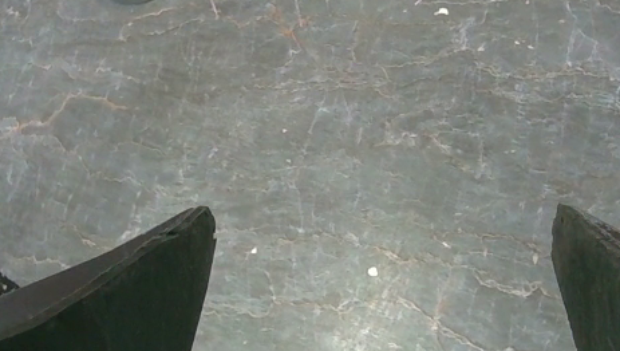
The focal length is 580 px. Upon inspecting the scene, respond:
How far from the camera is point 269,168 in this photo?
46.6 cm

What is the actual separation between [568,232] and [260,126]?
1.208 feet

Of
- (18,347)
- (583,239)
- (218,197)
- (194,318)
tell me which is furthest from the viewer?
(218,197)

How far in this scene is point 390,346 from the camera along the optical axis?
0.387 meters

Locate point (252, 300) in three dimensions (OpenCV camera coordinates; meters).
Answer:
(-0.041, 0.093, 0.443)

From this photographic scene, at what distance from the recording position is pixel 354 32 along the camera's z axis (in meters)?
0.463

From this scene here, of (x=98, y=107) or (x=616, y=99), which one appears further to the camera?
(x=98, y=107)

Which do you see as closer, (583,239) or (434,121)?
(583,239)

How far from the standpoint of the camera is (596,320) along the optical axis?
0.112 meters

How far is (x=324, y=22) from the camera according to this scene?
0.478 m

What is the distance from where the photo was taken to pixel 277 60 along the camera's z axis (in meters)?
0.489

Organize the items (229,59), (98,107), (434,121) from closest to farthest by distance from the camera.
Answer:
(434,121) → (229,59) → (98,107)

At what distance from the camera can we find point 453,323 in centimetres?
37.2

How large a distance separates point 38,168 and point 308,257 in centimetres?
30.3

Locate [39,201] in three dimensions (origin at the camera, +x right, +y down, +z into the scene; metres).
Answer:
(-0.246, 0.023, 0.569)

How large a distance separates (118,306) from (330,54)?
387mm

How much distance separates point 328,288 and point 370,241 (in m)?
0.045

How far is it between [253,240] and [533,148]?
0.720 feet

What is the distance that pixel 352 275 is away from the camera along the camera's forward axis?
0.412 meters

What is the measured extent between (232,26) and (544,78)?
0.276 meters

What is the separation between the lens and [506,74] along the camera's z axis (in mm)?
397

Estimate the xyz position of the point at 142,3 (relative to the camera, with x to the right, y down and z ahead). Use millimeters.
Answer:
(-161, -168, 581)

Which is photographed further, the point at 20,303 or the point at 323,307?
the point at 323,307
